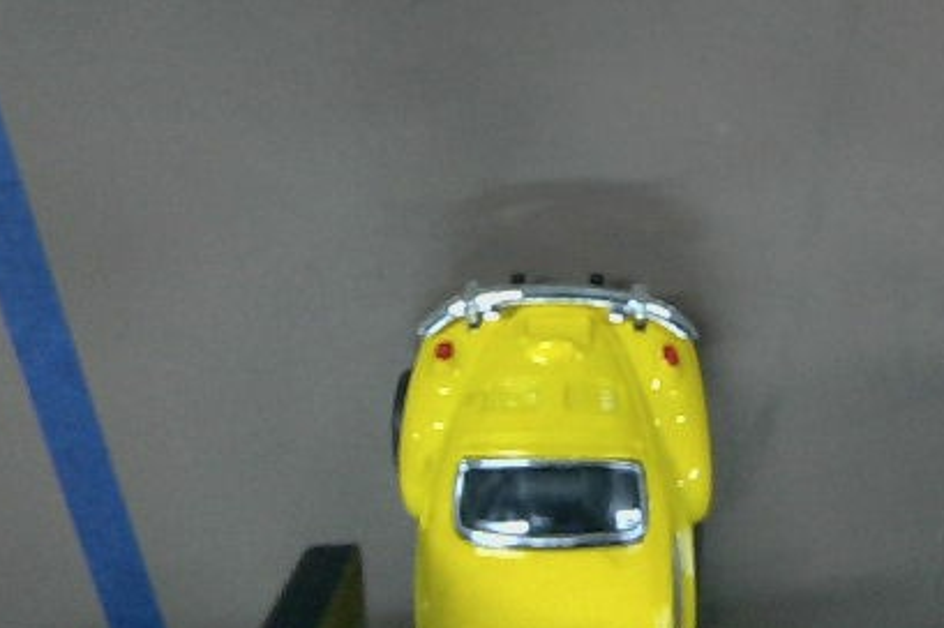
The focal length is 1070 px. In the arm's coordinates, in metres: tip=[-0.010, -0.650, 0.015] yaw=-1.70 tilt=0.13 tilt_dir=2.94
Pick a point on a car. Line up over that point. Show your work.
Car: pixel (552, 419)
Spot straight below the gripper: (674, 564)
Error right in the image ~ -0.016 m
Error up in the image ~ 0.029 m
Image right, in the arm's axes = (cos(yaw), sin(yaw)) = (cos(-1.70), sin(-1.70)) = (-0.129, -0.992)
Image up, in the arm's axes = (-sin(yaw), cos(yaw)) = (0.992, -0.129)
Move = error right * image right + error up * image up = -0.016 * (-0.129, -0.992) + 0.029 * (0.992, -0.129) = (0.031, 0.012) m
Target = tip + move = (-0.010, -0.650) + (0.031, 0.012) = (0.021, -0.638) m
Length of the move = sqrt(0.031**2 + 0.012**2) = 0.033 m
Lined up to begin with (within 0.02 m)? 0.033 >= 0.02, so no
